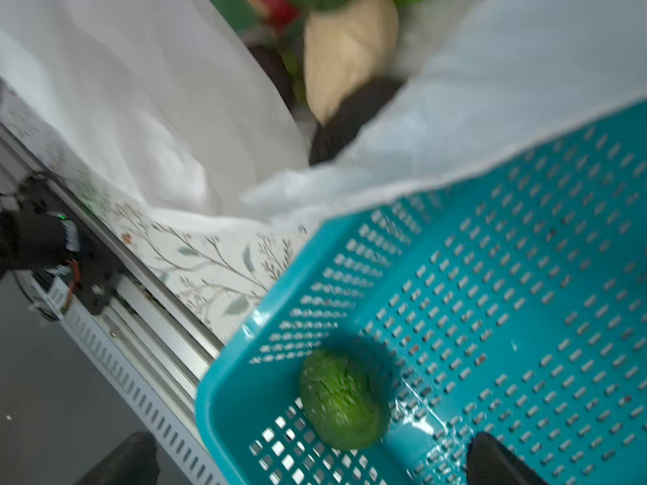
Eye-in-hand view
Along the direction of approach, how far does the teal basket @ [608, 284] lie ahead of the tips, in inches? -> The teal basket @ [608, 284] is 4.8 in ahead.
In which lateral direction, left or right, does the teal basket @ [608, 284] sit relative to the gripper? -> Easy: right.
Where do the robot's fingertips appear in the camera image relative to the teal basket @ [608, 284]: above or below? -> In the camera image, the robot's fingertips are below the teal basket @ [608, 284].
